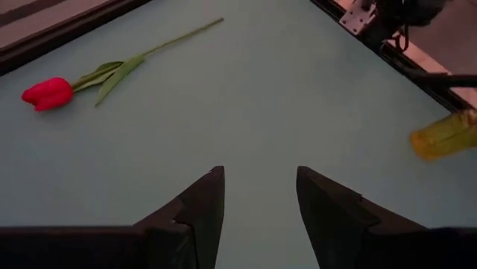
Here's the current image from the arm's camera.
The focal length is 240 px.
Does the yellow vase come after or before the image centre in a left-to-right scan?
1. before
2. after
2. after
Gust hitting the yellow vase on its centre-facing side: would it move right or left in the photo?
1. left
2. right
2. right
